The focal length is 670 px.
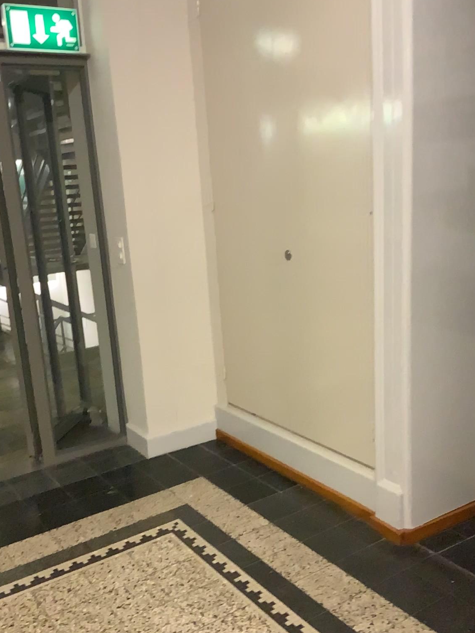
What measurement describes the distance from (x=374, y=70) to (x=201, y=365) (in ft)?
6.36

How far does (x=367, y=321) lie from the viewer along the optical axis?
2.74 meters

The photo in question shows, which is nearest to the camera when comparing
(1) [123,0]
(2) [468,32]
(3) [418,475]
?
(2) [468,32]

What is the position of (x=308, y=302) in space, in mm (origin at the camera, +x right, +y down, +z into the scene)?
(323, -63, 3047)

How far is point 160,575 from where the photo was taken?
258 cm

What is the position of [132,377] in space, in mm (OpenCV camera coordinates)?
(-593, 347, 3771)

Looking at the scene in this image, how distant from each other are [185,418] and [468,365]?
1700mm

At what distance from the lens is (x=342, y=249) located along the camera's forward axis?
279 cm

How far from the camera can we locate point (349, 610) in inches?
90.4

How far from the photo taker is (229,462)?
141 inches

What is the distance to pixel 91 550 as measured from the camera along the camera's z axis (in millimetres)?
2782

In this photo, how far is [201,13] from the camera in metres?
3.41

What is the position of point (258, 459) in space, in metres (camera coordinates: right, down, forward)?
(0.11, 0.77, 3.59)

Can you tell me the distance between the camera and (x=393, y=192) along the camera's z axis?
2.47m

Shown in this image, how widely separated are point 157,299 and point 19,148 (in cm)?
118

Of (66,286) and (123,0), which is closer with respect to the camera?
(123,0)

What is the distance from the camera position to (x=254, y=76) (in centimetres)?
312

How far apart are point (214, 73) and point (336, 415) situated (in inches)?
71.3

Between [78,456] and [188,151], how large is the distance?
180 cm

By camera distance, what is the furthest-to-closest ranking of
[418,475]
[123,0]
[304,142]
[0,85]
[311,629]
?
1. [0,85]
2. [123,0]
3. [304,142]
4. [418,475]
5. [311,629]

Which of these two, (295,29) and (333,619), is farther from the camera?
(295,29)

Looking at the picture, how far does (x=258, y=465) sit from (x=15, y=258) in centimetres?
168

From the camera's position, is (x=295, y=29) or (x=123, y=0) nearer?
(x=295, y=29)
